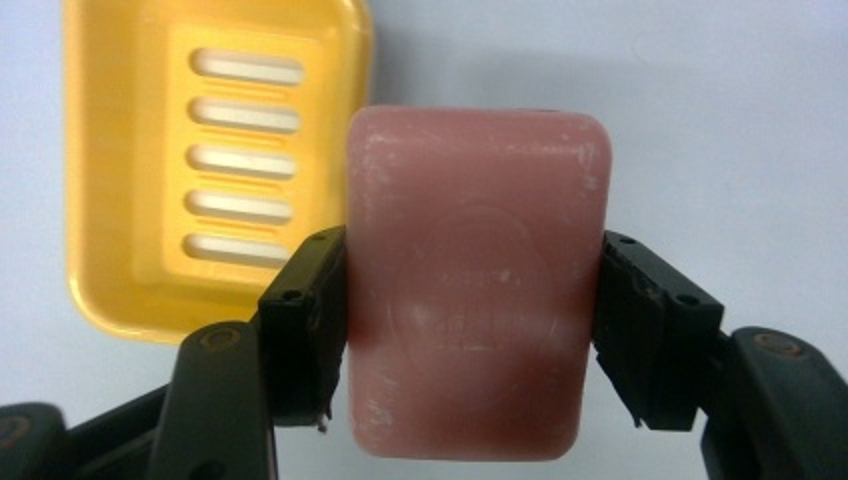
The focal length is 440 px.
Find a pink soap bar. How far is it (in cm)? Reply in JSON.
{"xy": [479, 185], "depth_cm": 7.4}
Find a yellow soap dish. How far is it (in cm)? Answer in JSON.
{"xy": [217, 85], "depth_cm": 15.8}
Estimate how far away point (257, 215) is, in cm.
16.7
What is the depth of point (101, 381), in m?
0.192
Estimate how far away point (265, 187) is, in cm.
16.5
